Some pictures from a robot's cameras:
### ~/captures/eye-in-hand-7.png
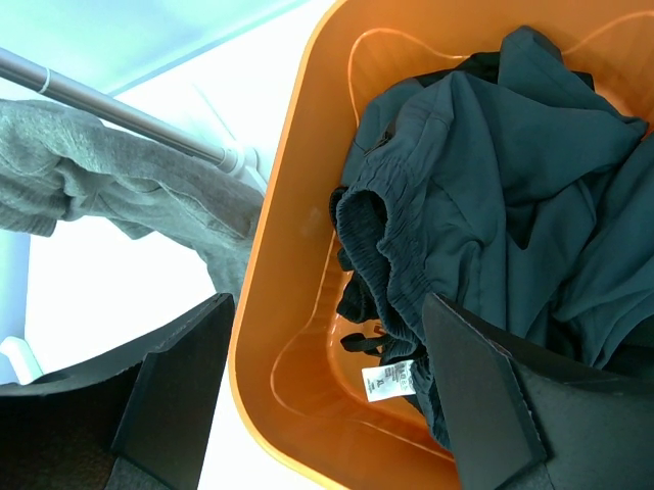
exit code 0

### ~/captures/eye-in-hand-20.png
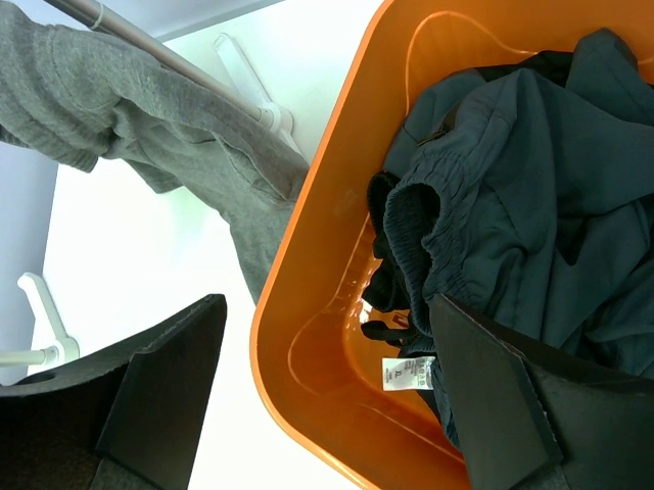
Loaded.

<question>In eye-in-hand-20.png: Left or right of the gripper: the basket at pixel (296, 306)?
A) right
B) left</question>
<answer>B</answer>
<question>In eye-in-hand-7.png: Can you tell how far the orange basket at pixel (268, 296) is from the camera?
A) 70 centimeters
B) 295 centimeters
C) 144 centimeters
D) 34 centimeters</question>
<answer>D</answer>
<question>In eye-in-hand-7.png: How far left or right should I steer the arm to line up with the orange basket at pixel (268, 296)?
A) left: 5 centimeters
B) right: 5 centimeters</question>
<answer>A</answer>
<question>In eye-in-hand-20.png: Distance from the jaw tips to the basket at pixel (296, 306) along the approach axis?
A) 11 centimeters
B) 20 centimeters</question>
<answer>A</answer>
